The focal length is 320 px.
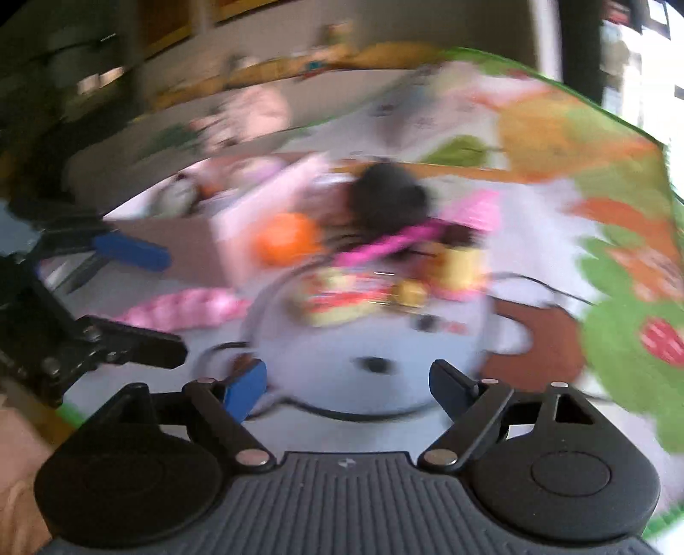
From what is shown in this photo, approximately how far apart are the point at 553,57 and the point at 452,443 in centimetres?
116.1

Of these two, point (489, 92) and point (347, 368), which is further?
point (489, 92)

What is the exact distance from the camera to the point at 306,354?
7.87 inches

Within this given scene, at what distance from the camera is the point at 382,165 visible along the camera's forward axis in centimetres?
25.0

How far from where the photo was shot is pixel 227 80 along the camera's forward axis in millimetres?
1530

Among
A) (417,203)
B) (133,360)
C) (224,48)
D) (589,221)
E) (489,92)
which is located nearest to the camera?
(133,360)

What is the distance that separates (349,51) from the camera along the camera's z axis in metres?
1.249

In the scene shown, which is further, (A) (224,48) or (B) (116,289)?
(A) (224,48)

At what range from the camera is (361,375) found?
184 mm

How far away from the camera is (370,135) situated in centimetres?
76.9

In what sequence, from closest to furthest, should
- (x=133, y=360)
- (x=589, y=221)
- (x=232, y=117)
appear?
(x=133, y=360) < (x=589, y=221) < (x=232, y=117)

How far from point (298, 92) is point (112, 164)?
51.40 inches

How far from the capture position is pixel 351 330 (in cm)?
21.4

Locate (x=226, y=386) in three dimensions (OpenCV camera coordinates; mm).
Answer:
(-37, 30, 91)

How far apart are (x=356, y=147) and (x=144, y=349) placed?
75.6cm

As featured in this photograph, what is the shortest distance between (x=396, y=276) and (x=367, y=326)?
0.203ft

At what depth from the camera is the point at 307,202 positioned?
1.076 feet

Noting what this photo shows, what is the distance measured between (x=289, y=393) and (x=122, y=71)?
123.30 inches

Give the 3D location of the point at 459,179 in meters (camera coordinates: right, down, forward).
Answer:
(0.173, -0.168, 0.448)

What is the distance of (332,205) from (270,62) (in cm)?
149.0

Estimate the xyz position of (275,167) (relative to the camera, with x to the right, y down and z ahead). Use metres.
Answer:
(-0.076, -0.129, 0.317)

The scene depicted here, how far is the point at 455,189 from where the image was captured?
16.33 inches

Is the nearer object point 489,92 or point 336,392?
point 336,392
